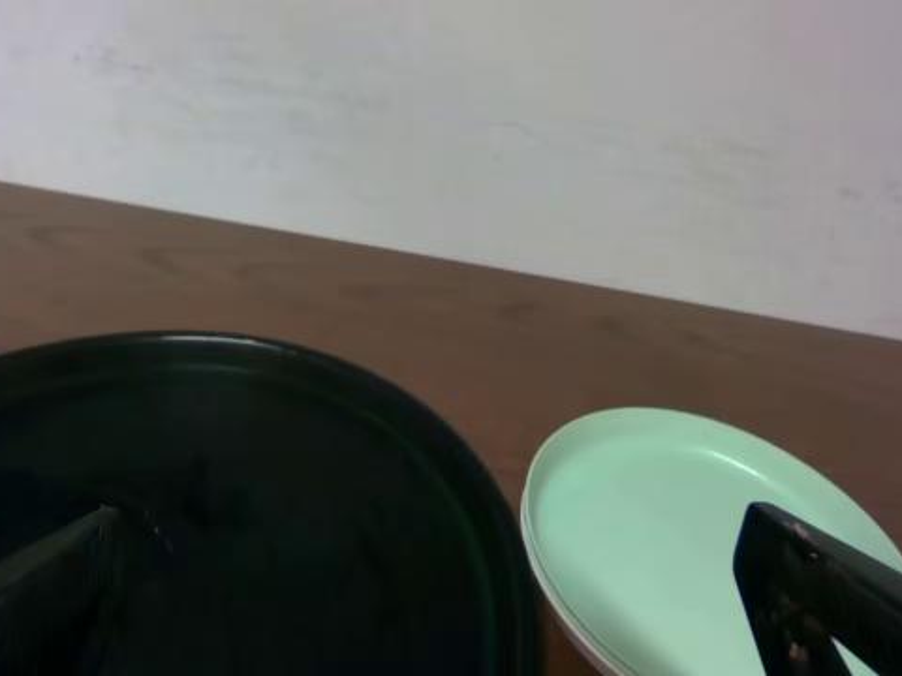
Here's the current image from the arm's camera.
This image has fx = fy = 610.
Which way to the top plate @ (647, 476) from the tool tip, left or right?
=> right
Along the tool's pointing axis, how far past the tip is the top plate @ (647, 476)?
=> 20.7 centimeters
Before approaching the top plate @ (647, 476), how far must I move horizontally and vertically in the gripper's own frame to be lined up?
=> 12.4 centimeters right / 14.2 centimeters down
